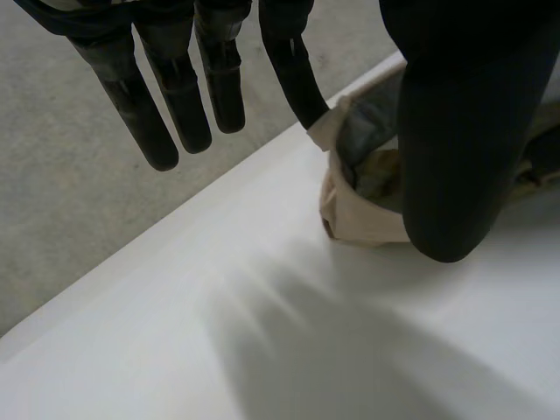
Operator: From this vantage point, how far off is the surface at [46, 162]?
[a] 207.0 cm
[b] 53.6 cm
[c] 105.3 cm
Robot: b
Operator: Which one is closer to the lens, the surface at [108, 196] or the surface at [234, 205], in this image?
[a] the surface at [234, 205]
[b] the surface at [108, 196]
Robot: a
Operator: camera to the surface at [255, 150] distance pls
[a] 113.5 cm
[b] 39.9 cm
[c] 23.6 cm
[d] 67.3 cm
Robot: d
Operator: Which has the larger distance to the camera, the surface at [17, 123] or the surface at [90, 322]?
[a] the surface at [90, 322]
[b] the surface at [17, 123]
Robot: b
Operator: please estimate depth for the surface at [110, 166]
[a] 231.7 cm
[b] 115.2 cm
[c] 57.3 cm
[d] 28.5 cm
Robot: c
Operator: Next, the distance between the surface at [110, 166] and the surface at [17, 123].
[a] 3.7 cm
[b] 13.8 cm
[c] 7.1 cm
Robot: b
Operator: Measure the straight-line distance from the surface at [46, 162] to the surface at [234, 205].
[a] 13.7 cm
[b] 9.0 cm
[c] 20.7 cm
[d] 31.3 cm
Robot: d
